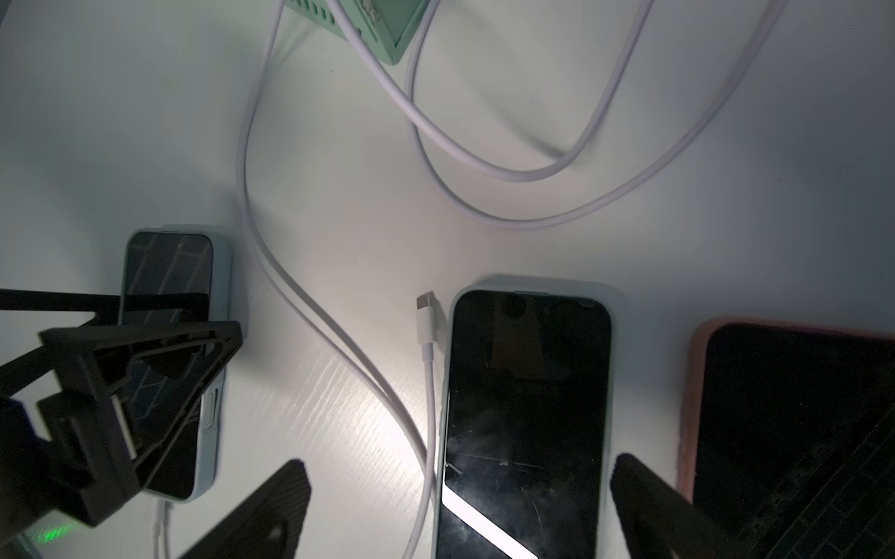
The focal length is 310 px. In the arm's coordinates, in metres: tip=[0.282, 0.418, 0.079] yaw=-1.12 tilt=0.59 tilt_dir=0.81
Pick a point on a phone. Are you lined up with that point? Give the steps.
Phone: pixel (523, 460)
Going straight down, the gripper lands at: (480, 412)
Error right in the image ≈ 0.020 m
Error up in the image ≈ -0.020 m
Image right, in the arm's axes = (cos(yaw), sin(yaw)) = (cos(-1.12), sin(-1.12)) = (0.436, -0.900)
Image up, in the arm's axes = (-sin(yaw), cos(yaw)) = (0.900, 0.436)
Move = error right × image right + error up × image up = 0.020 × (0.436, -0.900) + (-0.020) × (0.900, 0.436) = (-0.009, -0.027) m
Goal = tip + move = (0.282, 0.418) + (-0.009, -0.027) = (0.273, 0.391) m
Distance to move = √((-0.009)² + (-0.027)²) = 0.028 m
Lined up (within 0.02 m)? 0.028 ≥ 0.02, so no
